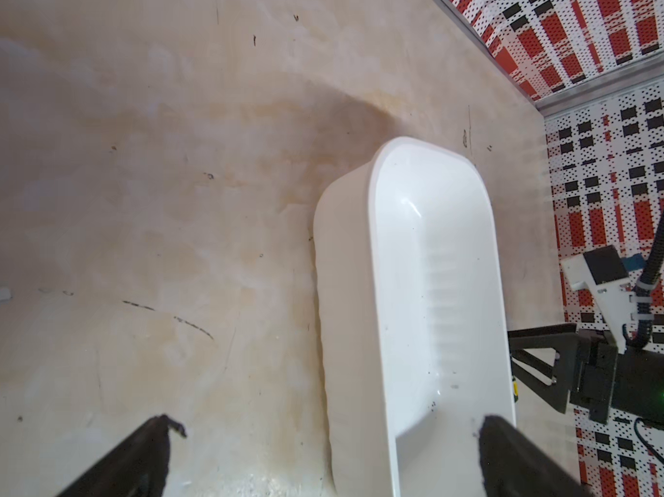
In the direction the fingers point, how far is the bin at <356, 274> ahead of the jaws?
Approx. 10 cm.
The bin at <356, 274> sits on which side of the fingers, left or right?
Right.
